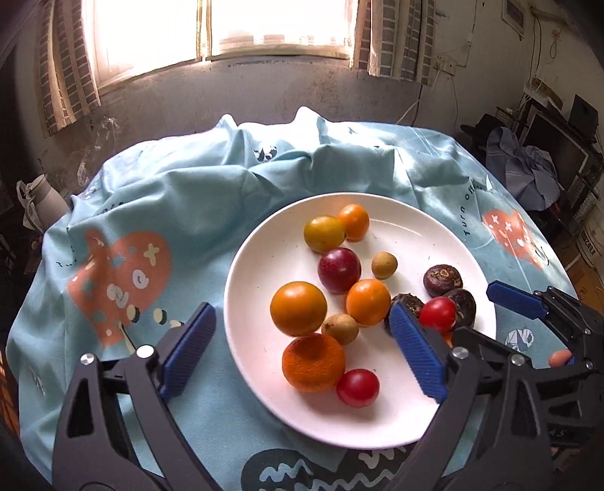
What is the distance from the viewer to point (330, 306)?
0.200 metres

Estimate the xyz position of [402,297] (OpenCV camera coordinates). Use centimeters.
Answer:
(8.8, 5.0, 18.5)

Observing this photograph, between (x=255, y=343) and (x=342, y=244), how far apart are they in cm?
13.8

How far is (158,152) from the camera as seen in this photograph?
37.8cm

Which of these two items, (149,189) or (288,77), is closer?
(149,189)

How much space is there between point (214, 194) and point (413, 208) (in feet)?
0.751

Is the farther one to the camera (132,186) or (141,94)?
(141,94)

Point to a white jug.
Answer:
(43,196)

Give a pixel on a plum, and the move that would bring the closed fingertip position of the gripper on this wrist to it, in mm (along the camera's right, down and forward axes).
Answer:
(339, 270), offset (31, -9, 60)

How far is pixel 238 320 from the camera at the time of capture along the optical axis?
0.165m

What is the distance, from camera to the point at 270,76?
0.712m

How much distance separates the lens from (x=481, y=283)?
7.37 inches

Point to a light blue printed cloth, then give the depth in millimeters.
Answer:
[181, 204], 218 millimeters

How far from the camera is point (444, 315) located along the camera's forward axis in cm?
14.2

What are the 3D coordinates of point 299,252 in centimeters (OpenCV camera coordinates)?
(-0.2, 1.2, 23.4)

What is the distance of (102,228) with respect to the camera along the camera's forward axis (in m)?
0.159

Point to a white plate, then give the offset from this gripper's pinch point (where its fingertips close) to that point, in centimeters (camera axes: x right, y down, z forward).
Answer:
[434,242], offset (15.7, -3.2, 11.2)

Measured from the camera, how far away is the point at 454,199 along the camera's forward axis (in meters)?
0.299

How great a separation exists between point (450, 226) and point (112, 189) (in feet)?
1.723

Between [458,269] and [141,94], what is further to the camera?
[141,94]

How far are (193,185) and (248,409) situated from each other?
0.221 m
